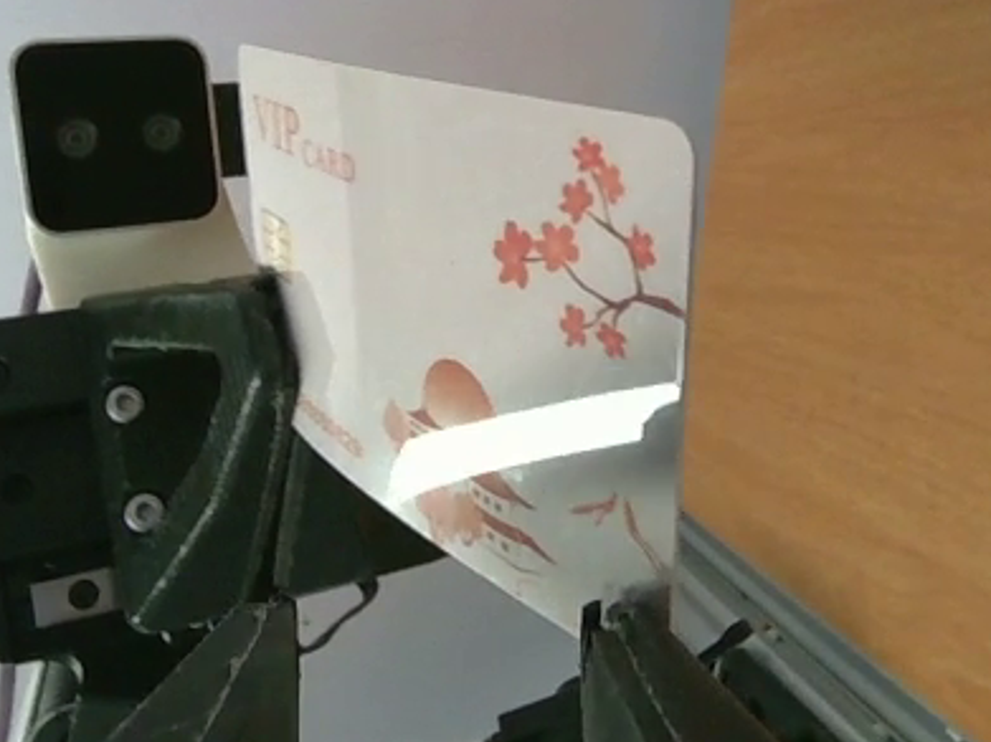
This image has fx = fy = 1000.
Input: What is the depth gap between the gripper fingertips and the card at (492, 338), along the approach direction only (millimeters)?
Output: 19 millimeters.
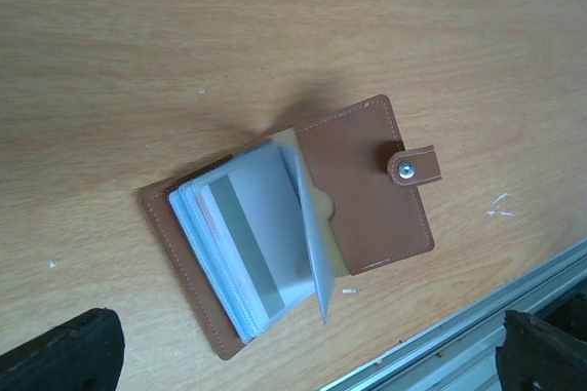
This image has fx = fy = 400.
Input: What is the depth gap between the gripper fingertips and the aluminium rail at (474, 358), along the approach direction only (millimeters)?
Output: 191 millimeters.
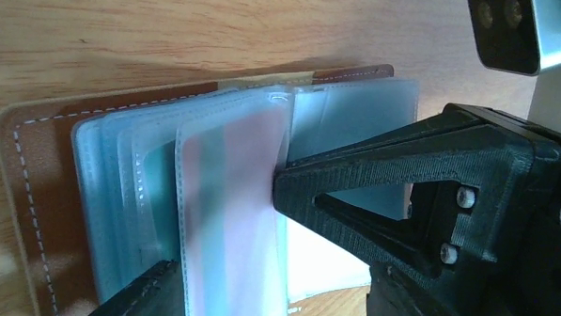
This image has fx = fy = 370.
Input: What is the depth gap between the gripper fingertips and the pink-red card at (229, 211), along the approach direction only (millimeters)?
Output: 23 millimeters.
